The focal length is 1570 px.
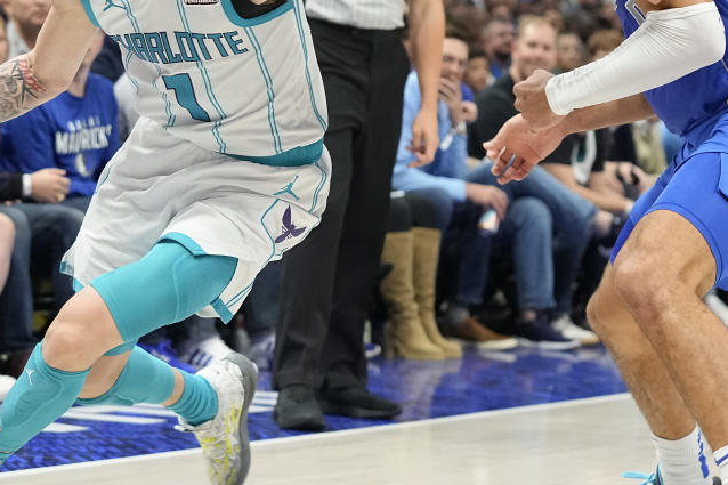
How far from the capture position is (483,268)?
25.9 ft

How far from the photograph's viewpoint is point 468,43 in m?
8.83

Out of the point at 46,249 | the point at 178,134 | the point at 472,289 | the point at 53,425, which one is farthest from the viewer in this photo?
the point at 472,289

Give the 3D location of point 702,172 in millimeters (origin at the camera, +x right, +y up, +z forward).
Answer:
(714, 147, 3314)

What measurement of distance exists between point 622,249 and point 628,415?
2.52 m

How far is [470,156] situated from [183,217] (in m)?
4.58

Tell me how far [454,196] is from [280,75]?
3882 mm

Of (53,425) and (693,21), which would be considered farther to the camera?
(53,425)

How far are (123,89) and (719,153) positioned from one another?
13.1ft

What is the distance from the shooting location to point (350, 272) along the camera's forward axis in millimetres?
5726

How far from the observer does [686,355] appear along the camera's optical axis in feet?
10.4

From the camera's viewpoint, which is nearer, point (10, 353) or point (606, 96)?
point (606, 96)

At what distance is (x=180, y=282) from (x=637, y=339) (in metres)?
1.09

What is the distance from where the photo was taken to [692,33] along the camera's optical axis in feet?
10.6

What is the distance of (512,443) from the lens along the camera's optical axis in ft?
16.7

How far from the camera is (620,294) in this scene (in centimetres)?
323

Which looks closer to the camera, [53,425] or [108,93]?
[53,425]

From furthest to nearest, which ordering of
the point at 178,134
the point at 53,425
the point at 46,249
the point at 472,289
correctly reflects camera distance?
the point at 472,289 > the point at 46,249 > the point at 53,425 > the point at 178,134

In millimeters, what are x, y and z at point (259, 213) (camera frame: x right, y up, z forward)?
(-251, 69, 3768)

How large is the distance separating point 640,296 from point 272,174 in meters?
1.03

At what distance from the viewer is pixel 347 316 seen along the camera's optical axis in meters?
5.70

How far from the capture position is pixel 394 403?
5.70m

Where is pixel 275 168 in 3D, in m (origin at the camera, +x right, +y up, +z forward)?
(-0.22, 0.18, 3.83)
